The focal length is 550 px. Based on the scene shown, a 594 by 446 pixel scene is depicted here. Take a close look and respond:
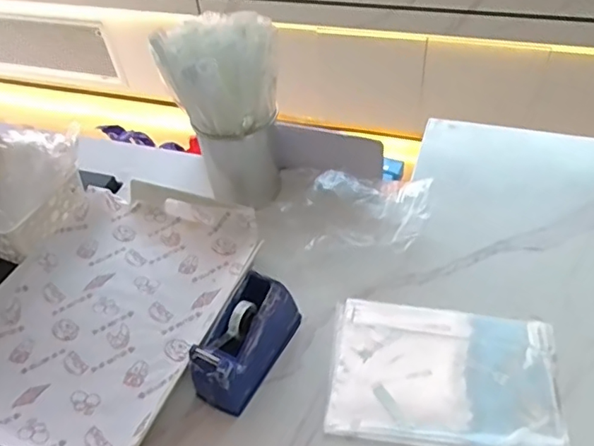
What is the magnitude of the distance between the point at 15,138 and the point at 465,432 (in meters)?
0.63

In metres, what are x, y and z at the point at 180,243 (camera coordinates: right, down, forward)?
(-0.159, 0.028, 0.747)

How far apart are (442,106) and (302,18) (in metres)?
0.60

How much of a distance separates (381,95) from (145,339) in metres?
1.66

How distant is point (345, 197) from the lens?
0.72 metres

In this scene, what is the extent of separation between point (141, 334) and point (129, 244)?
157 mm

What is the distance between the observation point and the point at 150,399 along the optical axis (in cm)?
58.4

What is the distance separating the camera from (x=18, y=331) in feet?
2.15

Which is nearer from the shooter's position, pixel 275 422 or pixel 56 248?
pixel 275 422

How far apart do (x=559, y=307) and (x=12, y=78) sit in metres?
2.62

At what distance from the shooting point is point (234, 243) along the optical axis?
731 mm

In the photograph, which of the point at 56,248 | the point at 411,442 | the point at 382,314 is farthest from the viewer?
the point at 56,248

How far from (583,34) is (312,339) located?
1648mm

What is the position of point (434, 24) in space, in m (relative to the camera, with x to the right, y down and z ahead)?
(0.464, -0.672, 1.880)

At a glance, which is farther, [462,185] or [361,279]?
[462,185]

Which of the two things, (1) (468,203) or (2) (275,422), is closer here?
(2) (275,422)

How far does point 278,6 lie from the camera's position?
1.98 m

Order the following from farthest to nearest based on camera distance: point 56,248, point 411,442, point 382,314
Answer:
1. point 56,248
2. point 382,314
3. point 411,442

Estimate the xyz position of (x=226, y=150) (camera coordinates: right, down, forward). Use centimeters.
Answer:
(-9.2, -9.4, 71.3)

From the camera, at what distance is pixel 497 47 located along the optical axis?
1897mm

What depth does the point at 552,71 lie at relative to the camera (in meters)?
1.90

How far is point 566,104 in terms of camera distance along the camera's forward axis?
1.95m

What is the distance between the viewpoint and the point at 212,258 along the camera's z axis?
2.391 ft
